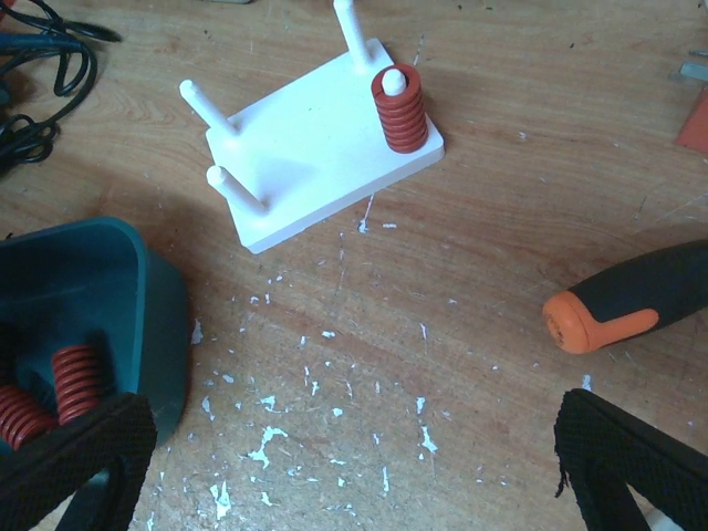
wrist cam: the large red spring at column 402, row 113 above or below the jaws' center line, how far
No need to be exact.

up: 4 centimeters

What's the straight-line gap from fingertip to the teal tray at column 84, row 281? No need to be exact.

33 centimeters

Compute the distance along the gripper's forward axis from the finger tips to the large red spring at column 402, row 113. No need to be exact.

20 centimeters

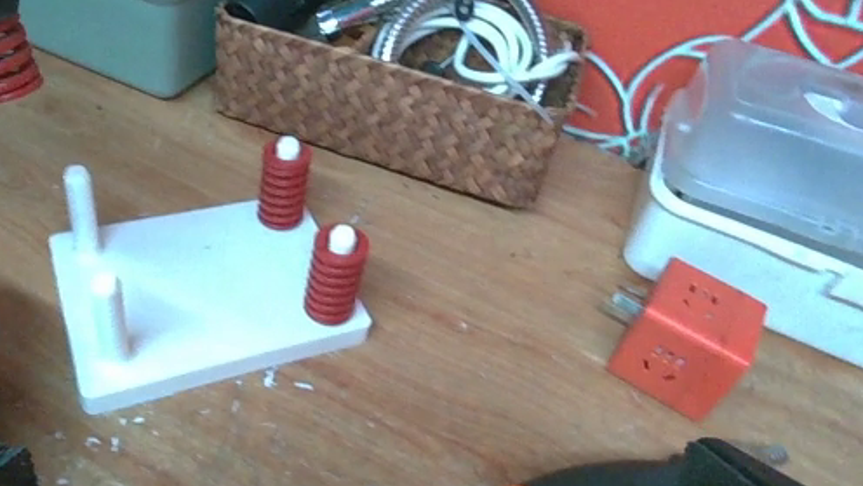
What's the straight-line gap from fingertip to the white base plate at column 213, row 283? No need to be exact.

31 centimeters

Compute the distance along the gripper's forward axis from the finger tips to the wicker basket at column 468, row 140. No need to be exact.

38 centimeters

